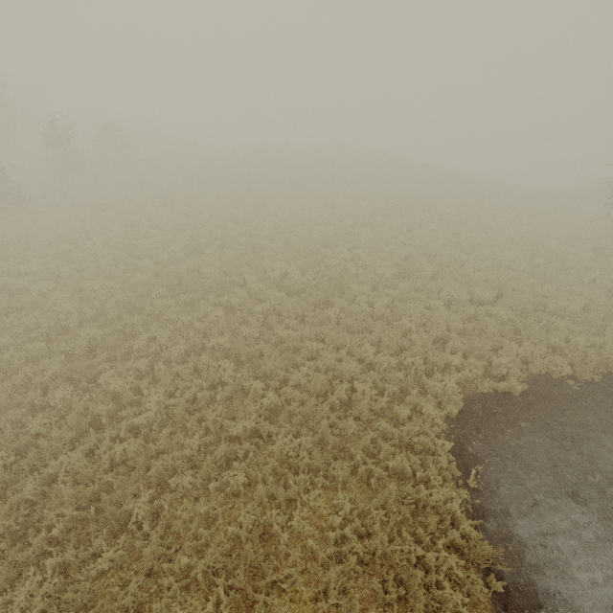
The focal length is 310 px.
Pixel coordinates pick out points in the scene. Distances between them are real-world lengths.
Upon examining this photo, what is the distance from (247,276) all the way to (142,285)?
366cm

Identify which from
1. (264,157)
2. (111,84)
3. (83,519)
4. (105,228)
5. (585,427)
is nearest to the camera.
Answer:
(83,519)

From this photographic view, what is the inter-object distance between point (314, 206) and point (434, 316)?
1143 centimetres

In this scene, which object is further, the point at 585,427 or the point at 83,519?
the point at 585,427

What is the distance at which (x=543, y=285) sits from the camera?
12.5 meters

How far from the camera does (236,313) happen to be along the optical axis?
10539mm

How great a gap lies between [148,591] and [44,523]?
2.36m

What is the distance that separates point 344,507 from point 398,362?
14.4 feet

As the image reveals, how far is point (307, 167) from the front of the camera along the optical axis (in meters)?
27.3

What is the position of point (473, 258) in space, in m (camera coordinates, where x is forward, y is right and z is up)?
(14.20, 7.75, 2.24)

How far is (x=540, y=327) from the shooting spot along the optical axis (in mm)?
10367

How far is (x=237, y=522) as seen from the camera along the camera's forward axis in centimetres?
557

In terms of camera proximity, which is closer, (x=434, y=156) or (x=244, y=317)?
(x=244, y=317)

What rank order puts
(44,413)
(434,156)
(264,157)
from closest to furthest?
(44,413), (264,157), (434,156)

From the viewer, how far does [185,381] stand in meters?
7.86

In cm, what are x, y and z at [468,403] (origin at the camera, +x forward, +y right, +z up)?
(794, 420, -252)

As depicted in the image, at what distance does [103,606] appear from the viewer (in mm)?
4613

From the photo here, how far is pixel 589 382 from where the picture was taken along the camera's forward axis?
8.71 metres

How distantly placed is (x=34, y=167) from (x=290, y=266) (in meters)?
24.3

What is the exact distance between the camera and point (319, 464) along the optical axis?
20.5ft

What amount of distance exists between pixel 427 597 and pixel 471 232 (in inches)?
650
